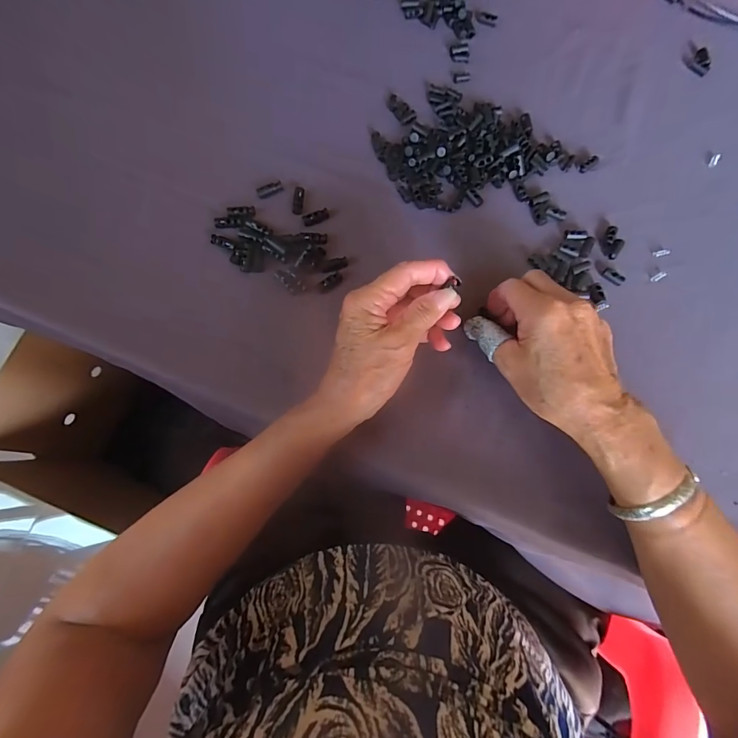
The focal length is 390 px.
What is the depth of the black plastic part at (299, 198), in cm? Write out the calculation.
Edges: (299, 186), (297, 215)
Physical span ≈ 2.7 cm
Span in the image = sqrt((299 - 297)^2 + (215 - 186)^2) = 29 px
Distance = focal length * physical span / span in the image = 390 * 2.7 / 29 = 36.3 cm
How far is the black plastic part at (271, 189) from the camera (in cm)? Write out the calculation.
Edges: (256, 194), (283, 185)
Physical span ≈ 2.6 cm
Span in the image = sqrt((283 - 256)^2 + (194 - 185)^2) = 28 px
Distance = focal length * physical span / span in the image = 390 * 2.6 / 28 = 36.2 cm
